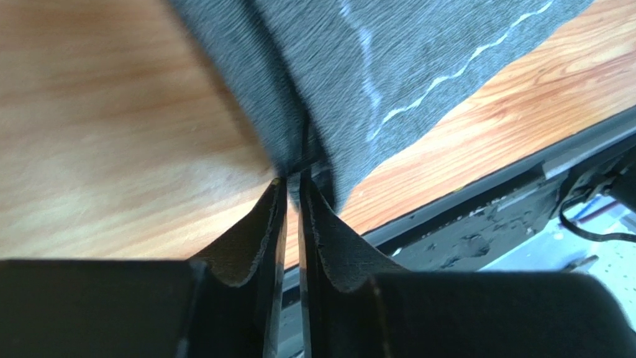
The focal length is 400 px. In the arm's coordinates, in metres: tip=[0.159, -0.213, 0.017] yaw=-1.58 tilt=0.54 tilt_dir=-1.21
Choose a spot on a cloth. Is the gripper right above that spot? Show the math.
Cloth: pixel (359, 12)
Where the gripper would land: (278, 171)
Offset right in the image ≈ 0.026 m
Offset up in the image ≈ 0.060 m
Image right, in the arm's axes = (cos(yaw), sin(yaw)) = (cos(-1.58), sin(-1.58)) = (-0.009, -1.000)
Image up, in the arm's axes = (-sin(yaw), cos(yaw)) = (1.000, -0.009)
Move = offset right * image right + offset up * image up = 0.026 * (-0.009, -1.000) + 0.060 * (1.000, -0.009) = (0.060, -0.027) m
New position = tip + move = (0.159, -0.213) + (0.060, -0.027) = (0.219, -0.240) m
Distance to move = sqrt(0.060^2 + (-0.027)^2) = 0.066 m
Lined up (within 0.02 m)? 0.066 >= 0.02, so no
